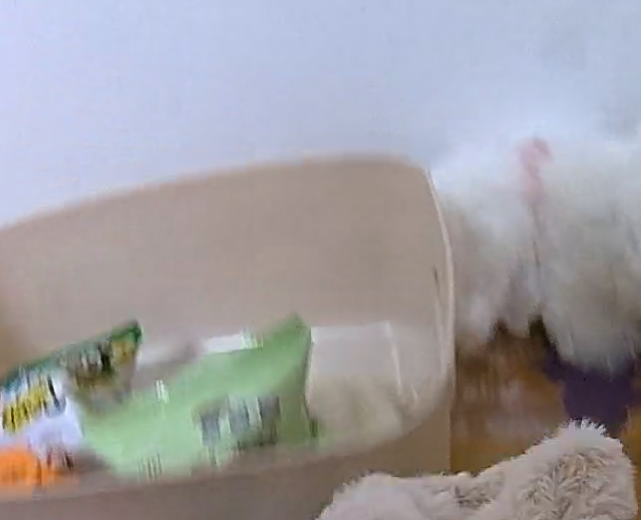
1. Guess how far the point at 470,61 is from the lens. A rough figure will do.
43 centimeters
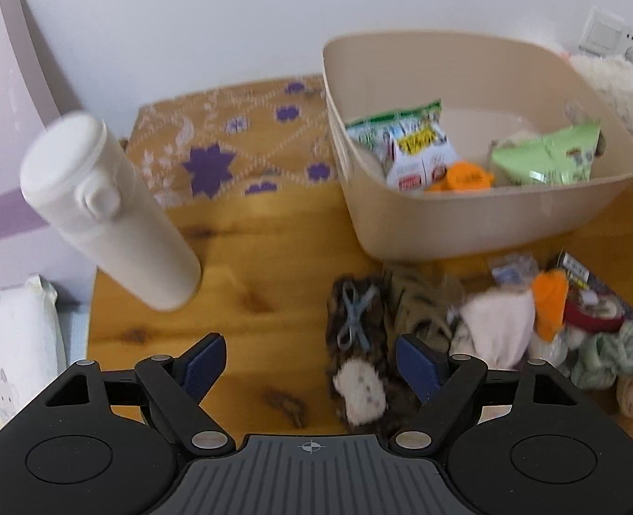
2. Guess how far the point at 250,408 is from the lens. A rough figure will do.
26 centimeters
